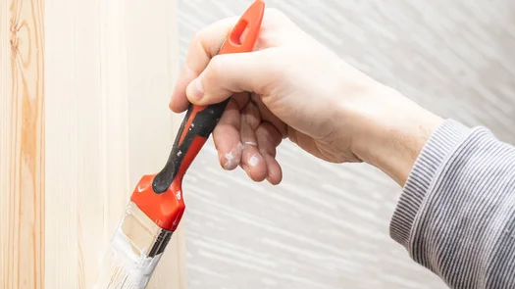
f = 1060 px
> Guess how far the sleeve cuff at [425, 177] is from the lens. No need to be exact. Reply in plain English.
It's 64 cm away.
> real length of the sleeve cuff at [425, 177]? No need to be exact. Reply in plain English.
Roughly 8 cm at its longest.
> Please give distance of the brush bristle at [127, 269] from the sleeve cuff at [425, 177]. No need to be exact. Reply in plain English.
Around 22 cm.
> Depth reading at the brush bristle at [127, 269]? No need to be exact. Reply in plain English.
The camera is 72 cm from the brush bristle at [127, 269].
